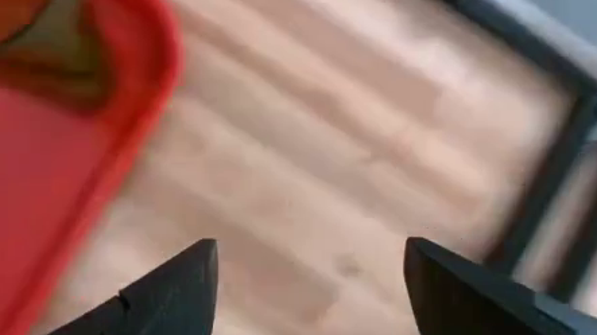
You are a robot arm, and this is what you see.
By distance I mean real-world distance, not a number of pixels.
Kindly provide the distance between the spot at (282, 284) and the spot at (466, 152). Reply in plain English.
The distance of the spot at (282, 284) from the spot at (466, 152) is about 18.7 centimeters.
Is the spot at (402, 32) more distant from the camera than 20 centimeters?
Yes.
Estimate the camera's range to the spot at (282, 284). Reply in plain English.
From where the picture was taken, the spot at (282, 284) is about 33.9 centimeters away.
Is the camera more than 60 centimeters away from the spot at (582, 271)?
No.
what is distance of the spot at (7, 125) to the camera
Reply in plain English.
The camera is separated from the spot at (7, 125) by 32.3 centimeters.
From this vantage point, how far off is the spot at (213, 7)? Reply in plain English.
The distance between the lens and the spot at (213, 7) is 35.9 centimeters.
